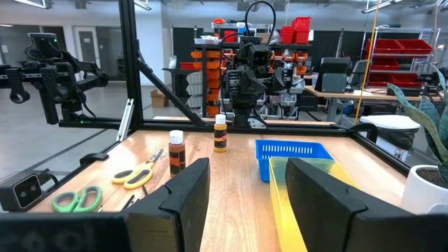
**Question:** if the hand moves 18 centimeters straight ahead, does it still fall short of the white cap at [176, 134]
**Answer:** yes

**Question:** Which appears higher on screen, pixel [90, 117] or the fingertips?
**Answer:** pixel [90, 117]

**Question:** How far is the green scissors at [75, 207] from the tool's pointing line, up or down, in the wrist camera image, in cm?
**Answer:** down 19.8

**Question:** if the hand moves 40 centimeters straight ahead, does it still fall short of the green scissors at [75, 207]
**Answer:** no

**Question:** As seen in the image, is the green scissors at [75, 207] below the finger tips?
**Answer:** yes

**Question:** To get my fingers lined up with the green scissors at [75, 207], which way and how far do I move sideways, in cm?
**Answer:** left 25.8

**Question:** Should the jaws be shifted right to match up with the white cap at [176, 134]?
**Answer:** no

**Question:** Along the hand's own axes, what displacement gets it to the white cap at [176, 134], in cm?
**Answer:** left 10.8, down 11.7, forward 32.7

